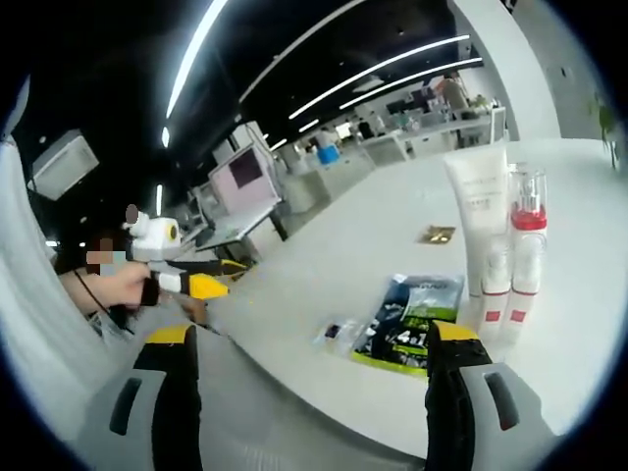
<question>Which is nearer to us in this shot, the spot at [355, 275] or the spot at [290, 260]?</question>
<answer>The spot at [355, 275].</answer>
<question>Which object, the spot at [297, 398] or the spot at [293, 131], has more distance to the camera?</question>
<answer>The spot at [293, 131].</answer>
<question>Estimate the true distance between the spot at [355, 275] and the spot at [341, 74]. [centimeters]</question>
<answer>459.9 cm.</answer>
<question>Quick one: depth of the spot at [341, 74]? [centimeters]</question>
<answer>335.0 cm.</answer>
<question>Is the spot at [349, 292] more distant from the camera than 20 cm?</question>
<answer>Yes.</answer>
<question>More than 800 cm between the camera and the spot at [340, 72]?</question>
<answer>No.</answer>
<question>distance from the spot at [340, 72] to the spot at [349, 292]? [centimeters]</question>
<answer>459.3 cm.</answer>
